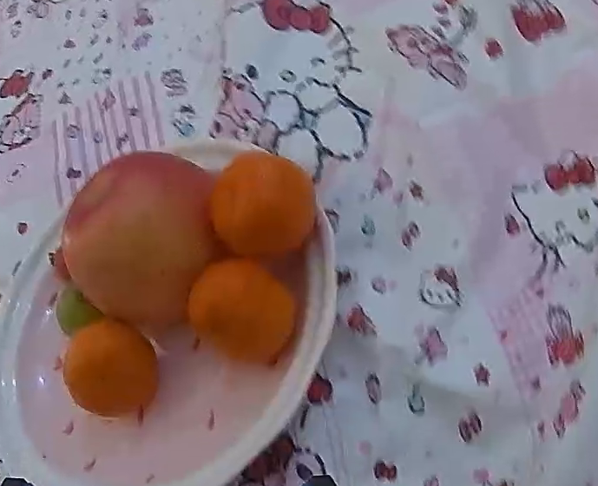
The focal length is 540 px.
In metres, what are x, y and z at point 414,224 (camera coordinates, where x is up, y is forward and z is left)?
(0.009, 0.217, -0.048)

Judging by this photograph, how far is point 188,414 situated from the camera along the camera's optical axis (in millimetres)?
225

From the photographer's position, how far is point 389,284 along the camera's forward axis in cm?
20.9

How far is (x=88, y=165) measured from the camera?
0.320 meters

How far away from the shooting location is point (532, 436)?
0.523 ft

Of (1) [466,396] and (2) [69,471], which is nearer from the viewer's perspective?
(1) [466,396]

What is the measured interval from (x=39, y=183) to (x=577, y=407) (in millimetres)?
325

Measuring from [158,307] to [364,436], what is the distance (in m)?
0.102

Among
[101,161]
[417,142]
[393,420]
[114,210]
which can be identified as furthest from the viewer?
[101,161]

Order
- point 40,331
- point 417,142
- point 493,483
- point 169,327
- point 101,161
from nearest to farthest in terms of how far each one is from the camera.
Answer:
point 493,483, point 417,142, point 169,327, point 40,331, point 101,161

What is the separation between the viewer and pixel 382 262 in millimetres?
216

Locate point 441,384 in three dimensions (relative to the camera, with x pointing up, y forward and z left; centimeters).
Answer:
(-4.8, 18.2, -5.2)

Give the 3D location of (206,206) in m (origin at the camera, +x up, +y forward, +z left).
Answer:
(0.016, 0.225, 0.039)

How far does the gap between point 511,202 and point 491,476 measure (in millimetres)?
103

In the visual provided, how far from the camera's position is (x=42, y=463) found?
8.57 inches

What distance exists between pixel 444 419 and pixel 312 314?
0.064 m

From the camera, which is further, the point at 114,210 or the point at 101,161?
the point at 101,161

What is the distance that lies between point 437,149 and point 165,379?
0.162m

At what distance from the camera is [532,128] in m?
0.211

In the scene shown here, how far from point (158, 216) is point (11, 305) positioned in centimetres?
13.5

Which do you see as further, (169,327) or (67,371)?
(169,327)

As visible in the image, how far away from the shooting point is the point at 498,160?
0.213 m

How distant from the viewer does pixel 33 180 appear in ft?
1.070
